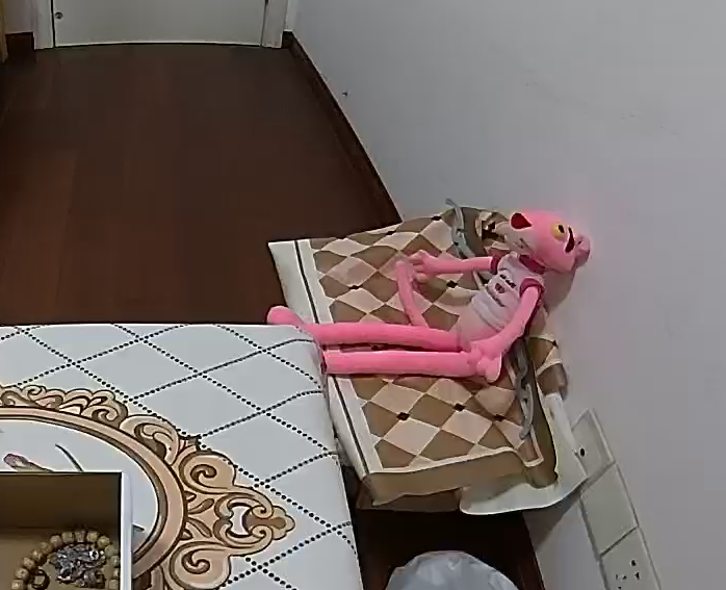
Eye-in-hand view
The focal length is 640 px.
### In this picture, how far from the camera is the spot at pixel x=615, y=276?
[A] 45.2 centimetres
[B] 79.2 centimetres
[B] 79.2 centimetres

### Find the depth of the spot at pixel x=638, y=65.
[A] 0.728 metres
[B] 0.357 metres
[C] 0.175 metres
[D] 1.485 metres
[A] 0.728 metres

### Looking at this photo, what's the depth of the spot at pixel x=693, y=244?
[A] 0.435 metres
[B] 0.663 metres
[B] 0.663 metres

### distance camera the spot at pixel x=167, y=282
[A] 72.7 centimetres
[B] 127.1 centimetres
[B] 127.1 centimetres

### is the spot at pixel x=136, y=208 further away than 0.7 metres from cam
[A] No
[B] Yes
[B] Yes

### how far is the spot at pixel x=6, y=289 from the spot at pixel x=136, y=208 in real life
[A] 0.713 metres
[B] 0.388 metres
[B] 0.388 metres

